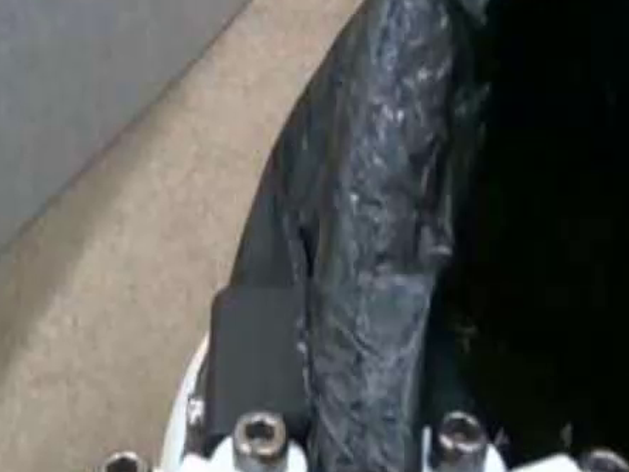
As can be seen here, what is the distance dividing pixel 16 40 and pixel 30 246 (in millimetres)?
143

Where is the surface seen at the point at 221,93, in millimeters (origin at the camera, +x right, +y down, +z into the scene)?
(-96, -109, 707)

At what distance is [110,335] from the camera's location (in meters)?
0.547

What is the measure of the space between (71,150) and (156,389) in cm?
19.6

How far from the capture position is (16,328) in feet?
1.785

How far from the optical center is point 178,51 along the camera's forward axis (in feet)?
2.291

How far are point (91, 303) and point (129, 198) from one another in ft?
0.310

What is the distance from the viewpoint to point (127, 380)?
52.7 cm

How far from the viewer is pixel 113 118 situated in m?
0.644

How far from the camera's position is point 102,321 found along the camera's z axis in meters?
0.553

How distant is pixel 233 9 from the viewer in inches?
30.01

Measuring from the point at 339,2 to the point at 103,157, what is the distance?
12.08 inches

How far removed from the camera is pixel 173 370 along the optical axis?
21.06 inches

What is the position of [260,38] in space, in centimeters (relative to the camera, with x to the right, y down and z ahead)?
(-5.9, -16.0, 75.6)

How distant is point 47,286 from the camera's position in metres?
0.568

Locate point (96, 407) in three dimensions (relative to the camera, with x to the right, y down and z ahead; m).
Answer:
(-0.167, 0.099, 0.513)

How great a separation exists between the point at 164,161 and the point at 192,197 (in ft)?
0.152

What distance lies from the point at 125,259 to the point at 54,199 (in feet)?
0.288
